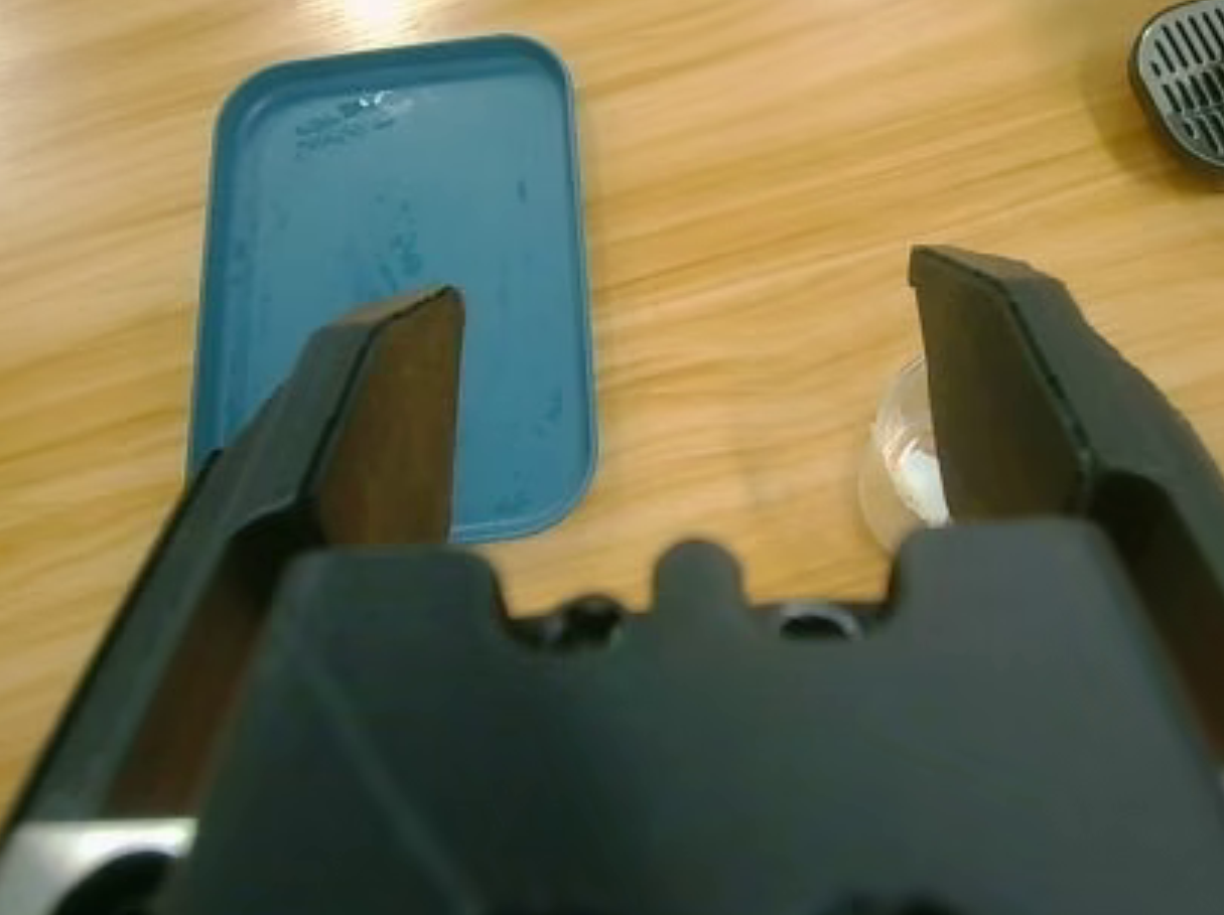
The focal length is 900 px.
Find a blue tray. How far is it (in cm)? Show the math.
Pixel: (379, 173)
Opposite edges: (204, 288), (584, 288)
Span in the image = 584 - 204 = 380 px
True span ≈ 17.1 cm
Distance from the camera = focal length × true span / span in the image = 900 × 17.1 / 380 = 40.5 cm
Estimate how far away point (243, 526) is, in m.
0.07
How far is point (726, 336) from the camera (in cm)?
38.0
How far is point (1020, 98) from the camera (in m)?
0.40
